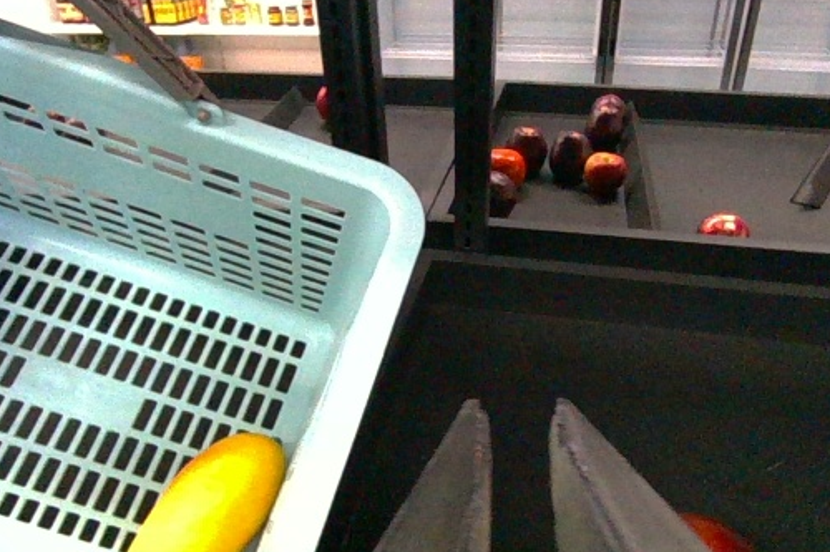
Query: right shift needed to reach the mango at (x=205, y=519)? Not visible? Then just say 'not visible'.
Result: no
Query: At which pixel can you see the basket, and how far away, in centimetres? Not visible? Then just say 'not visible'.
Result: (x=332, y=221), 37 centimetres
